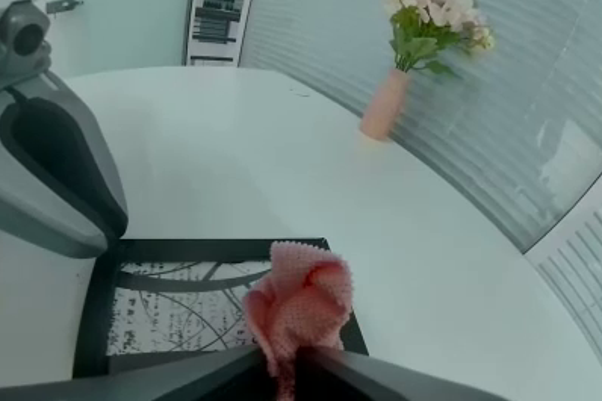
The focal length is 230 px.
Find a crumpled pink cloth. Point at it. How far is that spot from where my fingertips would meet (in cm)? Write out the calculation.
Where the fingertips would meet: at (272, 338), depth ≈ 10.7 cm
Crumpled pink cloth: at (301, 297), depth ≈ 10.6 cm
Ahead = object depth - fingertip depth = 10.6 - 10.7 = -0.1 cm
Right of the fingertips ≈ 1.4 cm
Down from the fingertips ≈ -2.2 cm
Straight-line distance = √(ahead² + right² + down²) = √((-0.1)² + 1.4² + (-2.2)²) = 2.6 cm
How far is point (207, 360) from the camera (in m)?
0.08
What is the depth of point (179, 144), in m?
0.23
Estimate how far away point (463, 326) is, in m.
0.16
